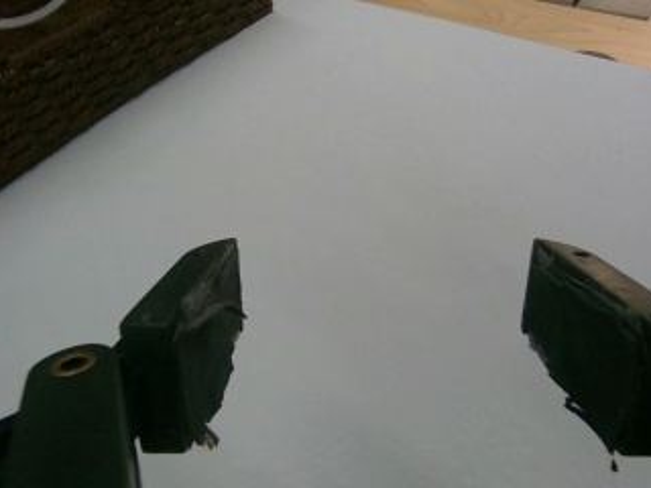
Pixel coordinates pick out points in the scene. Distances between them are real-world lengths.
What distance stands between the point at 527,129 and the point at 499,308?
13.5cm

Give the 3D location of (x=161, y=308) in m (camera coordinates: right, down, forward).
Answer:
(-0.027, 0.011, 0.074)

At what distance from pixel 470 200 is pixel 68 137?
0.996 feet

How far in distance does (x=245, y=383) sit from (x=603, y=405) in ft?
0.565

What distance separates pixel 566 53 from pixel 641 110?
0.077 meters

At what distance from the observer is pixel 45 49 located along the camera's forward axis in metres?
0.309

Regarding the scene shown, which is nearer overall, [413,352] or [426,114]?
[413,352]

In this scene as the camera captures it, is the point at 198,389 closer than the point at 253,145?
Yes

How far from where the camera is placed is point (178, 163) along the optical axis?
31.9cm

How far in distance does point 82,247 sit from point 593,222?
30.5 cm

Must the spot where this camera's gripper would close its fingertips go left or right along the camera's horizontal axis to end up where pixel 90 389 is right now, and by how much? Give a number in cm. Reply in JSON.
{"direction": "left", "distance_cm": 4.6}

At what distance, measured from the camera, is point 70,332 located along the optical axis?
25.1 cm

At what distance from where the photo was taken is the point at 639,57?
1.103ft

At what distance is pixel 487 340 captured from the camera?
207mm

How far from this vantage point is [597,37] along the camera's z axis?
1.185ft

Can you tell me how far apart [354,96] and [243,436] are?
9.61 inches

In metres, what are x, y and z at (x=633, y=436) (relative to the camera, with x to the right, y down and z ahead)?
(0.049, 0.031, 0.068)

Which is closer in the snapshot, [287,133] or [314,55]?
[287,133]

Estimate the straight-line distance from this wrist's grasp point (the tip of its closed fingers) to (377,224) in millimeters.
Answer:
148

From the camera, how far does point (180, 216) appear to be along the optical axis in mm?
288

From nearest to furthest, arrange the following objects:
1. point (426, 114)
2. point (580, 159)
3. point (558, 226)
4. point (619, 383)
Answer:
point (619, 383) → point (558, 226) → point (580, 159) → point (426, 114)

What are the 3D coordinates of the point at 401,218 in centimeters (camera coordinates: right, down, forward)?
(4.5, -1.5, 25.8)

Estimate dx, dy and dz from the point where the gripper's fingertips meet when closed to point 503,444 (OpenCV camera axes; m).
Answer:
(0.060, 0.077, 0.069)

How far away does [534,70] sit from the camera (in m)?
0.318

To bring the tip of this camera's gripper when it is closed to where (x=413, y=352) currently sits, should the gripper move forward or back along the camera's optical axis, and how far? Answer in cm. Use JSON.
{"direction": "forward", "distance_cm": 9.8}

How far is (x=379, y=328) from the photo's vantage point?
0.723ft

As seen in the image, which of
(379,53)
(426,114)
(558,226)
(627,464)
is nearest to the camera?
(627,464)
